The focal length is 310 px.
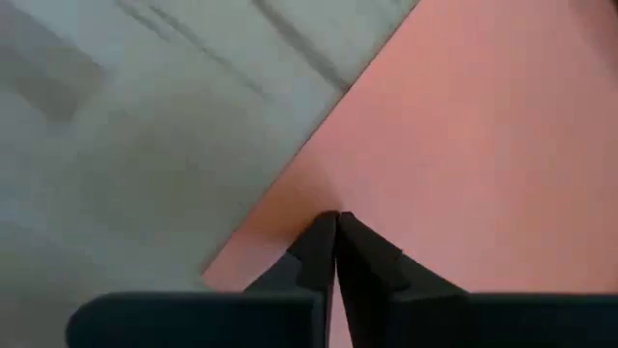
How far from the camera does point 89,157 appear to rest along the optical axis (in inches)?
2.74

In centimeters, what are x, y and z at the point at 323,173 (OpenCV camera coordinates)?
(0.4, -0.1, 9.5)

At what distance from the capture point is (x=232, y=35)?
0.077 metres

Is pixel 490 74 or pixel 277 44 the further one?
pixel 490 74

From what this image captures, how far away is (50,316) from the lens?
2.77 inches

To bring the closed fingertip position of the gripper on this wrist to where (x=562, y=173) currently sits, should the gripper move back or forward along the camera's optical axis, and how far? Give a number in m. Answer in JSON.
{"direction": "forward", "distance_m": 0.024}

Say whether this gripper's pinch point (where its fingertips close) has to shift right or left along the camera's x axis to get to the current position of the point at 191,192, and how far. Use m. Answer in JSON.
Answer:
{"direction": "left", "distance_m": 0.040}

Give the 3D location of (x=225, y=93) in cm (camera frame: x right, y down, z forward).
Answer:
(-2.1, -2.0, 7.8)

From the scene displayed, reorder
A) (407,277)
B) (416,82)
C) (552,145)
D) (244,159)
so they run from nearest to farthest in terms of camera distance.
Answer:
(407,277) → (244,159) → (416,82) → (552,145)

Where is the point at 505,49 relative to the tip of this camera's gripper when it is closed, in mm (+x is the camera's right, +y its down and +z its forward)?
(61, -64, 4)

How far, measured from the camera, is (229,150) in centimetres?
8.0

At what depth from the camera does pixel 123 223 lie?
0.073m

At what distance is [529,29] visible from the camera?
115mm

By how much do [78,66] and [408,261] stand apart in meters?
0.083

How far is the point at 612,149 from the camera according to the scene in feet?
0.465

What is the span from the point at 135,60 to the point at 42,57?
1.7 centimetres

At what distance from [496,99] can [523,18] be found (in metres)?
0.031

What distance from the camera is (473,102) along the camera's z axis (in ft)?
0.365

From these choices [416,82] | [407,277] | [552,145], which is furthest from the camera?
[552,145]

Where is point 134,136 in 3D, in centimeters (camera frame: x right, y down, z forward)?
(-4.0, -0.9, 7.2)

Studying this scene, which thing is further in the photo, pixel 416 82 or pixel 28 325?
pixel 416 82

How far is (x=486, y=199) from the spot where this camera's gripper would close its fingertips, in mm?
59

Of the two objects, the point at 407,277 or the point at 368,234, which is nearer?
the point at 407,277

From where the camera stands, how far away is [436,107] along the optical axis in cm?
10.6

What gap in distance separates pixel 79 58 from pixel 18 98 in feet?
0.047

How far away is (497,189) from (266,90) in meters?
0.098

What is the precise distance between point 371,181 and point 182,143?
0.189 ft
